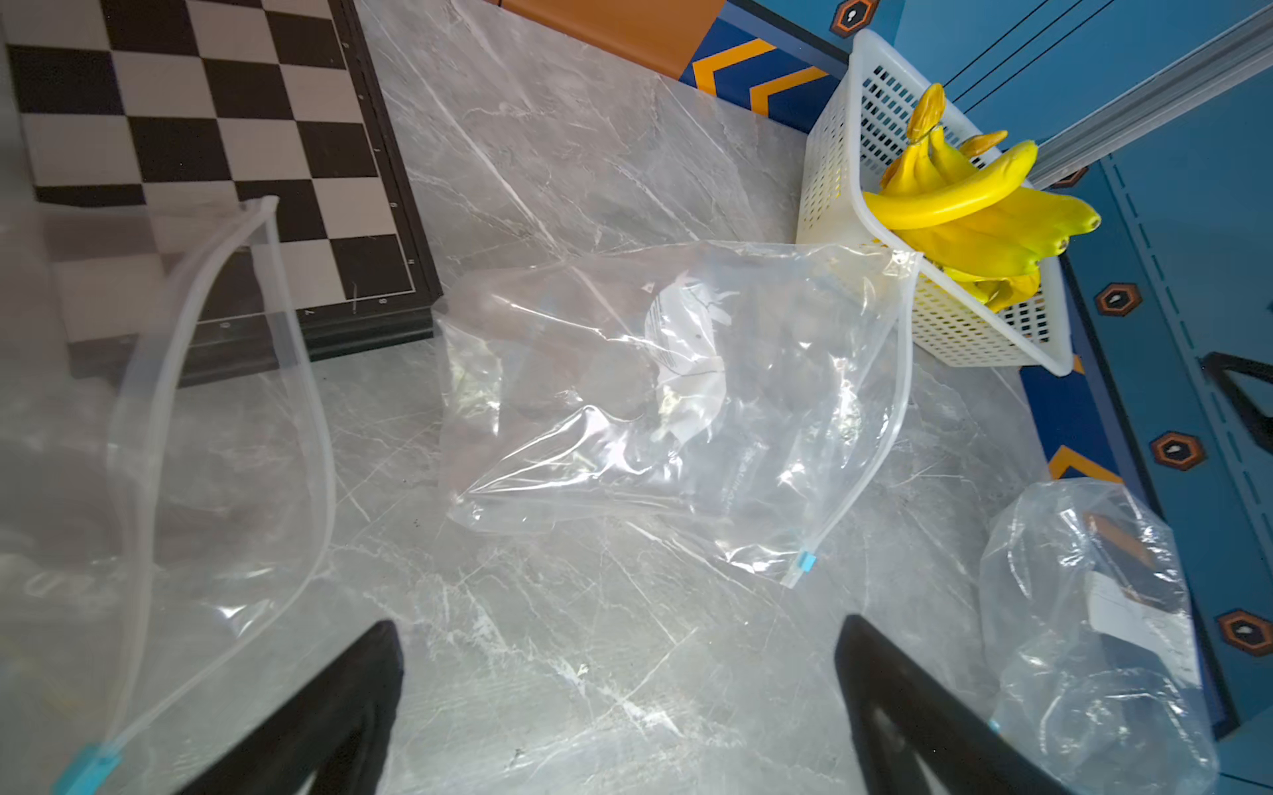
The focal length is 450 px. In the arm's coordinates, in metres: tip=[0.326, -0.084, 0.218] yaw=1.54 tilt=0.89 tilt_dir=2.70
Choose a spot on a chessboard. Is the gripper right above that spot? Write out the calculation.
Chessboard: at (192, 106)
Where the gripper would land: (471, 584)
Offset right in the image ≈ -0.171 m
Offset up in the image ≈ 0.226 m
Image right, in the arm's axes = (cos(yaw), sin(yaw)) = (cos(1.54), sin(1.54)) = (0.031, 1.000)
Image up, in the arm's axes = (-sin(yaw), cos(yaw)) = (-1.000, 0.031)
Move = offset right · image right + offset up · image up = -0.171 · (0.031, 1.000) + 0.226 · (-1.000, 0.031) = (-0.231, -0.164) m
New position = tip + move = (0.326, -0.084) + (-0.231, -0.164) = (0.095, -0.248) m
Length of the move = √((-0.231)² + (-0.164)²) = 0.283 m
Lined up (within 0.02 m)? 0.283 ≥ 0.02, so no
